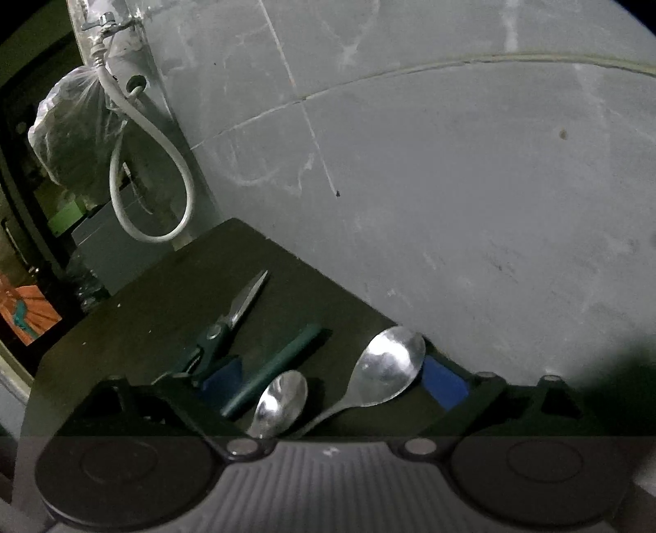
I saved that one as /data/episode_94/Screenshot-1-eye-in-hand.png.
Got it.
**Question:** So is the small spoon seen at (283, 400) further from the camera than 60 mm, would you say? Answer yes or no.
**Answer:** Yes

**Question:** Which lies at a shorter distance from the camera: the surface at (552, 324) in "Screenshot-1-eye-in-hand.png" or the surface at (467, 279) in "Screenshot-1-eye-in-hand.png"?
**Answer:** The surface at (552, 324) in "Screenshot-1-eye-in-hand.png" is closest.

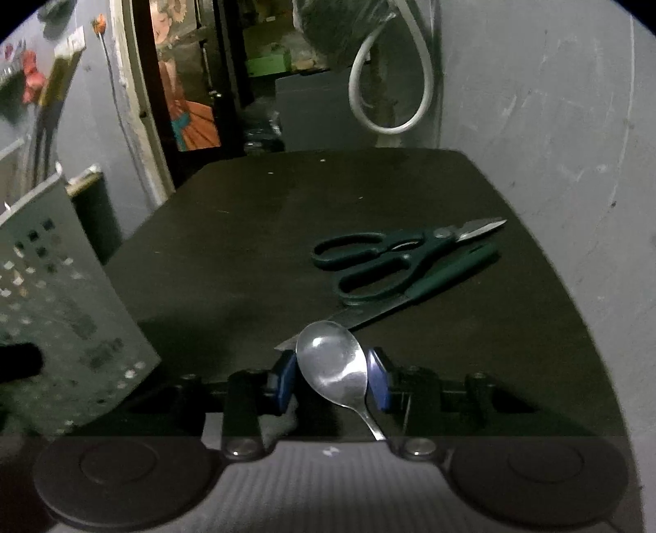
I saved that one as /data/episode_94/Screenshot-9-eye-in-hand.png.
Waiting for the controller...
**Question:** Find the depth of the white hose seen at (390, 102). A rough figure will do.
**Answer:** Its depth is about 645 mm.

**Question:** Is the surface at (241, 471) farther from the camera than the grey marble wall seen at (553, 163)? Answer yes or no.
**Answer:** No

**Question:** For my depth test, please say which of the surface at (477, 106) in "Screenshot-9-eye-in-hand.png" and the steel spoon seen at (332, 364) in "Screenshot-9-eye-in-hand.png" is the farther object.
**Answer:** My answer is the surface at (477, 106) in "Screenshot-9-eye-in-hand.png".

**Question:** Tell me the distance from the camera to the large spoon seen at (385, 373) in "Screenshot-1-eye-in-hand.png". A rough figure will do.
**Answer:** Approximately 155 mm.

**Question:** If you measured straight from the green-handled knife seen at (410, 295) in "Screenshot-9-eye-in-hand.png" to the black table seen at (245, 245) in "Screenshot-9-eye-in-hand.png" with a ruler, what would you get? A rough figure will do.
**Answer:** About 165 mm apart.

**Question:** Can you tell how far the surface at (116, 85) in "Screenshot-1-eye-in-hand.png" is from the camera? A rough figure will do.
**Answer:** The depth is 365 mm.

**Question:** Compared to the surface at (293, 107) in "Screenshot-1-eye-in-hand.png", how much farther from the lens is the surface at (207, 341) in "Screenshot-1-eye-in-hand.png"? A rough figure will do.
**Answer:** 75 mm behind.

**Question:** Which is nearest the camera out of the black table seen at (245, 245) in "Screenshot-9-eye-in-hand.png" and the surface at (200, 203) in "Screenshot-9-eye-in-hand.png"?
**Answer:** The black table seen at (245, 245) in "Screenshot-9-eye-in-hand.png" is nearer the lens.

